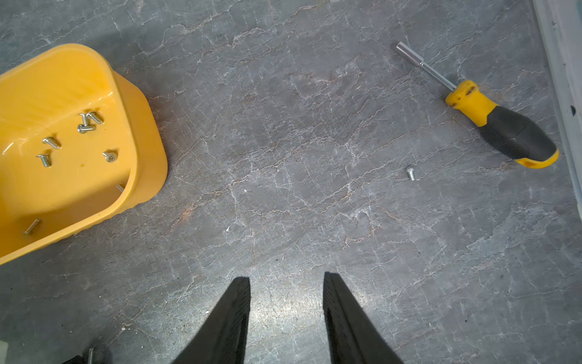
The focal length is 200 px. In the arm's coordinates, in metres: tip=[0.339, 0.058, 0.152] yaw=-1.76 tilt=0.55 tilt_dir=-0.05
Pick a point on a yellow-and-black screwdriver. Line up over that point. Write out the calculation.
Yellow-and-black screwdriver: pixel (508, 130)
Going straight down, the gripper lands at: (298, 234)
Error right in the image ≈ 0.206 m
Error up in the image ≈ 0.101 m
Image right, in the arm's axes = (cos(yaw), sin(yaw)) = (cos(-1.76), sin(-1.76)) = (-0.188, -0.982)
Image up, in the arm's axes = (-sin(yaw), cos(yaw)) = (0.982, -0.188)
Move = error right × image right + error up × image up = 0.206 × (-0.188, -0.982) + 0.101 × (0.982, -0.188) = (0.060, -0.221) m
Goal = tip + move = (0.339, 0.058) + (0.060, -0.221) = (0.399, -0.163) m
Distance to move = √(0.060² + (-0.221)²) = 0.229 m
Lined up before moving (within 0.02 m)? 0.229 ≥ 0.02, so no
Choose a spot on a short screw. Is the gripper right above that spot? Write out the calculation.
Short screw: pixel (83, 128)
Going straight down, the gripper lands at: (298, 234)
Error right in the image ≈ -0.269 m
Error up in the image ≈ 0.118 m
Image right, in the arm's axes = (cos(yaw), sin(yaw)) = (cos(-1.76), sin(-1.76)) = (-0.188, -0.982)
Image up, in the arm's axes = (-sin(yaw), cos(yaw)) = (0.982, -0.188)
Move = error right × image right + error up × image up = -0.269 × (-0.188, -0.982) + 0.118 × (0.982, -0.188) = (0.166, 0.242) m
Goal = tip + move = (0.339, 0.058) + (0.166, 0.242) = (0.505, 0.300) m
Distance to move = √(0.166² + 0.242²) = 0.293 m
Lined up (within 0.02 m)? 0.293 ≥ 0.02, so no
